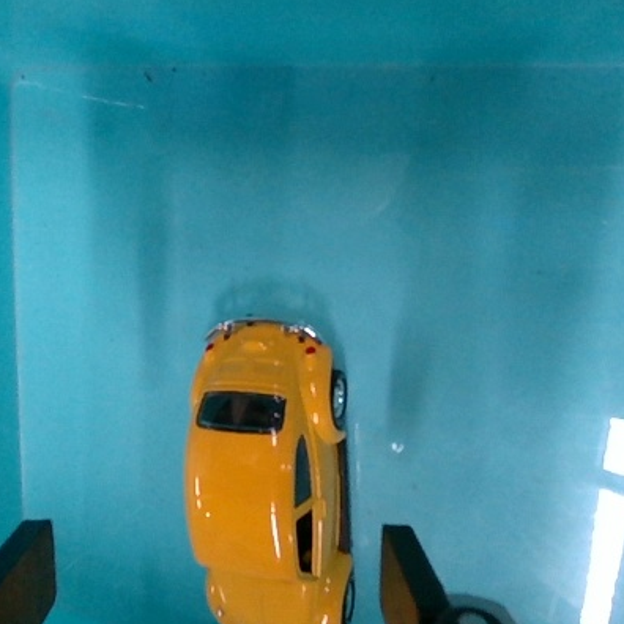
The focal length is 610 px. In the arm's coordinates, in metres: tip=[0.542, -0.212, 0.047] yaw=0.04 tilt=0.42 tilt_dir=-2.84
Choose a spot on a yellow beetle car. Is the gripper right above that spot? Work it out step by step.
Yellow beetle car: pixel (267, 484)
Where the gripper would land: (233, 528)
Offset right in the picture ≈ 0.011 m
Offset up in the picture ≈ 0.015 m
Picture right, in the arm's axes = (cos(yaw), sin(yaw)) = (cos(0.04), sin(0.04)) = (0.999, 0.040)
Picture up, in the arm's axes = (-sin(yaw), cos(yaw)) = (-0.040, 0.999)
Move = offset right * picture right + offset up * picture up = 0.011 * (0.999, 0.040) + 0.015 * (-0.040, 0.999) = (0.010, 0.015) m
New position = tip + move = (0.542, -0.212) + (0.010, 0.015) = (0.552, -0.197) m
Length of the move = sqrt(0.010^2 + 0.015^2) = 0.018 m
Lined up (within 0.02 m)? 0.018 < 0.02, so yes
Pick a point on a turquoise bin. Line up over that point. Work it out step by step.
Turquoise bin: pixel (43, 159)
Where the gripper would land: (233, 528)
Offset right in the picture ≈ -0.092 m
Offset up in the picture ≈ 0.104 m
Picture right, in the arm's axes = (cos(yaw), sin(yaw)) = (cos(0.04), sin(0.04)) = (0.999, 0.040)
Picture up, in the arm's axes = (-sin(yaw), cos(yaw)) = (-0.040, 0.999)
Move = offset right * picture right + offset up * picture up = -0.092 * (0.999, 0.040) + 0.104 * (-0.040, 0.999) = (-0.096, 0.100) m
New position = tip + move = (0.542, -0.212) + (-0.096, 0.100) = (0.446, -0.112) m
Length of the move = sqrt((-0.096)^2 + 0.100^2) = 0.139 m
Lined up already (within 0.02 m)? 0.139 >= 0.02, so no
